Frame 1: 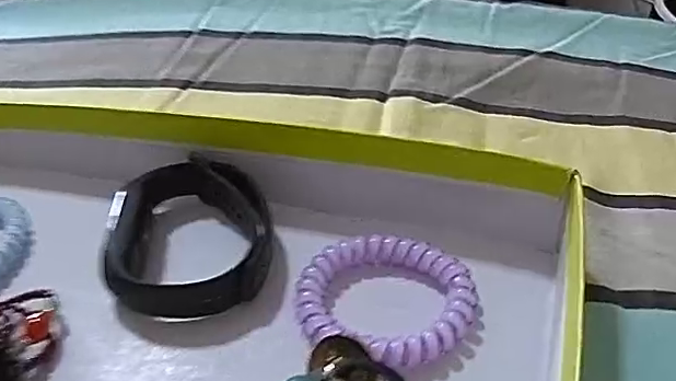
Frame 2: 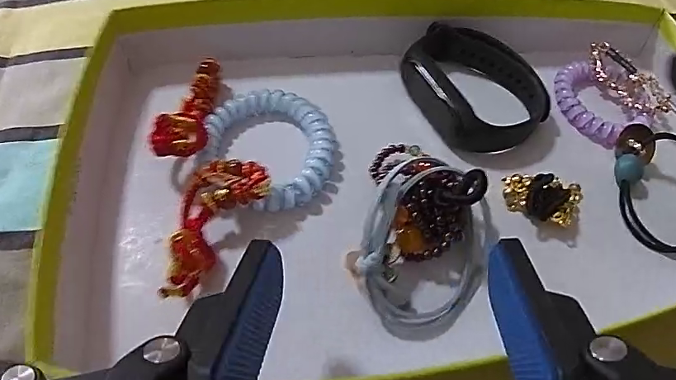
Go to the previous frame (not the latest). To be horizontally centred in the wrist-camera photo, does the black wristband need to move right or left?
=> right
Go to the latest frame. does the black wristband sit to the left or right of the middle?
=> right
